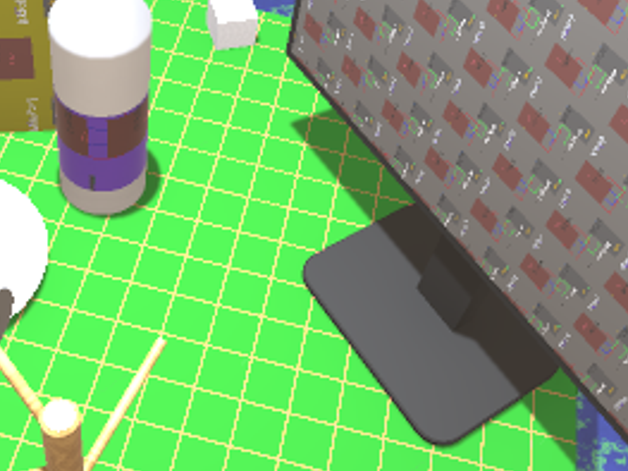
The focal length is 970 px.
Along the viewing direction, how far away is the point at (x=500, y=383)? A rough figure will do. 37 in.
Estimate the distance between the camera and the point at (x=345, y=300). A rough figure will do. 37 in.
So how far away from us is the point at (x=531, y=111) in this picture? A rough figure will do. 28 in.
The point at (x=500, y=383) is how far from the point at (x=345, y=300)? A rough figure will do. 6 in.
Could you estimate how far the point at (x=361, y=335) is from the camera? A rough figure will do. 37 in.
